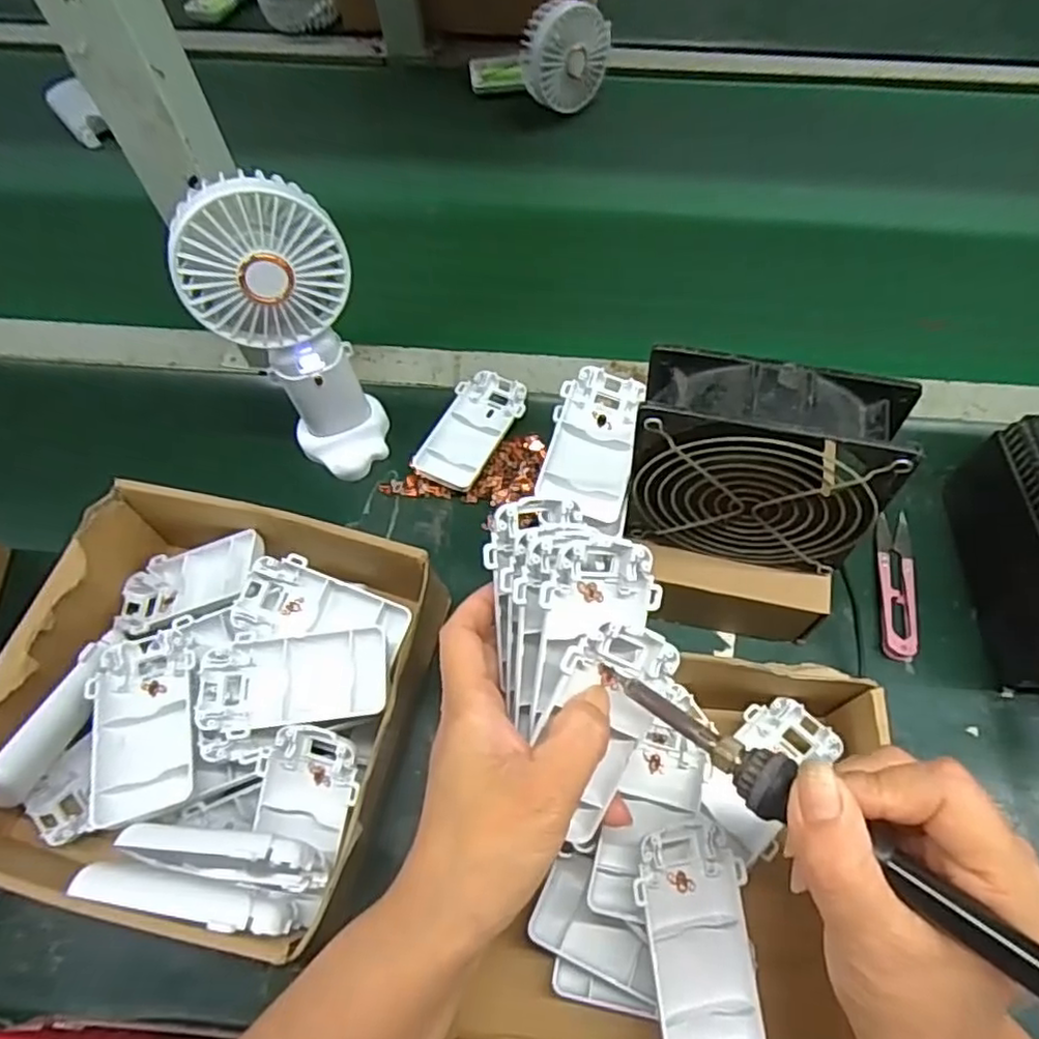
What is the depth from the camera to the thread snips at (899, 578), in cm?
43.1
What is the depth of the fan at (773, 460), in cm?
33.8
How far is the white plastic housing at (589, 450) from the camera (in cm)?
36.7
